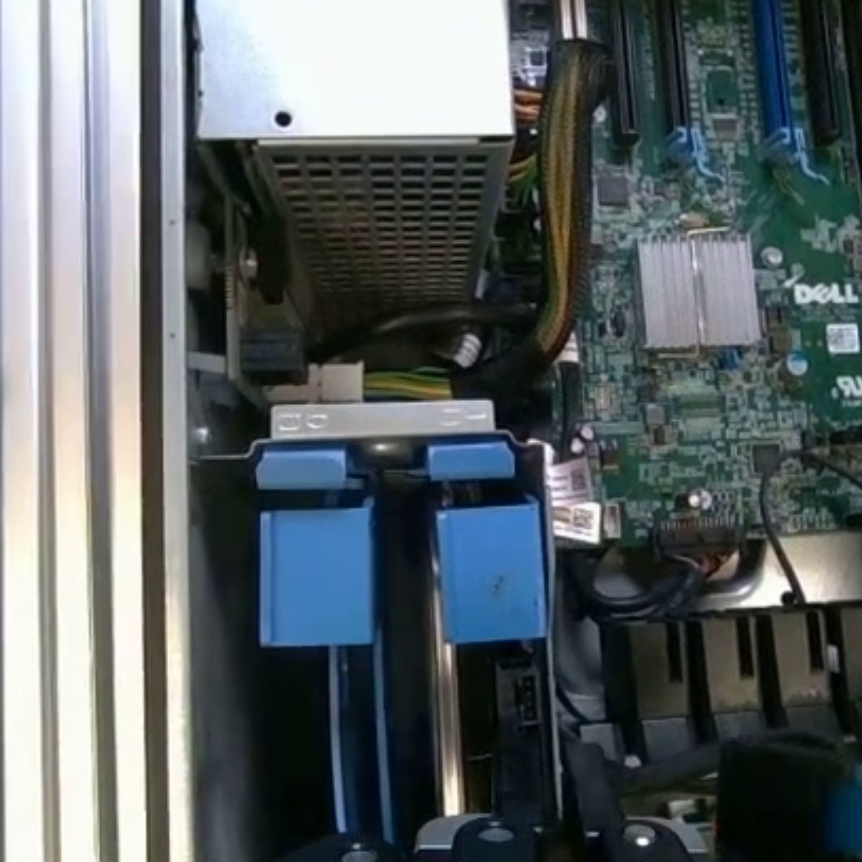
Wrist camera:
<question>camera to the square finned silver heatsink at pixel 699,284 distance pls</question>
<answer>approximately 30.6 centimetres</answer>
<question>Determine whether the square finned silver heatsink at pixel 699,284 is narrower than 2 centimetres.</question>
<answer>no</answer>
